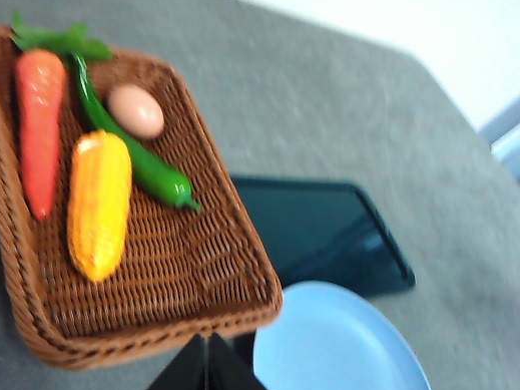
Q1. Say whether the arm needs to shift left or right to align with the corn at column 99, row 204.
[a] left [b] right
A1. a

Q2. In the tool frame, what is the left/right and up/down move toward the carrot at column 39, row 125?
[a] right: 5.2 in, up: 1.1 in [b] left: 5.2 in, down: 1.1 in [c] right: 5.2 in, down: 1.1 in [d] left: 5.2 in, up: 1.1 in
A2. d

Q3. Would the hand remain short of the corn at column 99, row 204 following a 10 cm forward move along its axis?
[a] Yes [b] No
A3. a

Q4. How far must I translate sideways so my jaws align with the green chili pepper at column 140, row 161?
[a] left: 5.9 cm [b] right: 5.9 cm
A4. a

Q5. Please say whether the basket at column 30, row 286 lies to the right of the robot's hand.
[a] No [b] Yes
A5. a

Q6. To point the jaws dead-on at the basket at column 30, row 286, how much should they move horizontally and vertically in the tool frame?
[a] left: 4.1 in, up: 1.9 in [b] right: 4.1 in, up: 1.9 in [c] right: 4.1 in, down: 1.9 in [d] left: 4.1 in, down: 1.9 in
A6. d

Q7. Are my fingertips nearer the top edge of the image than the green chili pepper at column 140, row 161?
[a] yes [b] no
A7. b

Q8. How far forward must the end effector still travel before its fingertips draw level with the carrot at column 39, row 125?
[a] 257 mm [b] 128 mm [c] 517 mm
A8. a

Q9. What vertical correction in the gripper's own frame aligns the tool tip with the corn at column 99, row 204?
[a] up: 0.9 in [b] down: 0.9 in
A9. b

